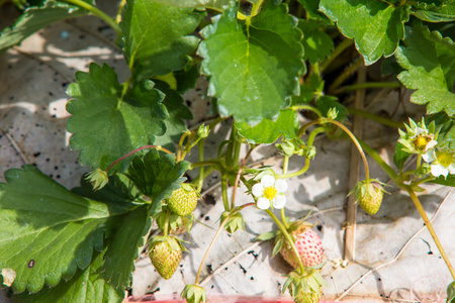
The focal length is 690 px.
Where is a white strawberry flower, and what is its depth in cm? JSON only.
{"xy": [270, 192], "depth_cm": 40.5}
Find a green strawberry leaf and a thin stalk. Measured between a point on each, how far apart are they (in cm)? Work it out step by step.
Green strawberry leaf: at (111, 116), depth ≈ 43.6 cm
Thin stalk: at (216, 236), depth ≈ 40.9 cm
Offset in the image plane ≈ 9.9 cm
Depth offset = 43.6 − 40.9 = 2.7 cm
Total distance = √(offset in the image plane² + depth offset²) = √(9.9² + 2.7²) = 10.3 cm
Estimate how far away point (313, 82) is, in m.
0.480
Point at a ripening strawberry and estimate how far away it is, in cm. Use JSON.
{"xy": [303, 247], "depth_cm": 43.0}
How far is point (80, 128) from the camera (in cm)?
42.5
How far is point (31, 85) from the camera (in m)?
0.522
